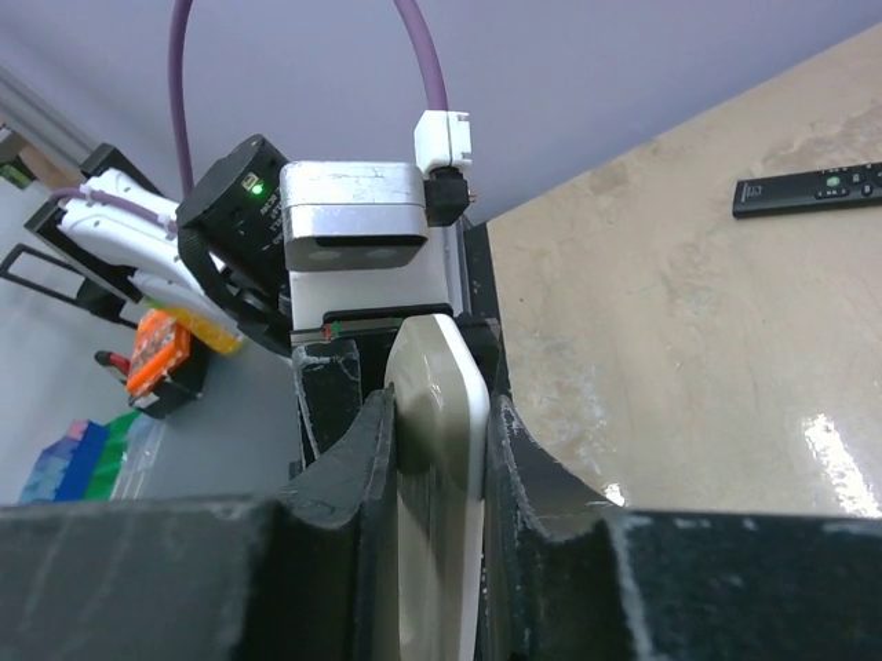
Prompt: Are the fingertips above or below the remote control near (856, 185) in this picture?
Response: Below.

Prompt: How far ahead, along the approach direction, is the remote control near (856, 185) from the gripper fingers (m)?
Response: Approx. 0.274 m.

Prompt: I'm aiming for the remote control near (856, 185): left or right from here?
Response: Right.

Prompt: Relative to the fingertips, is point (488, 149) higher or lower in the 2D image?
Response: Higher.

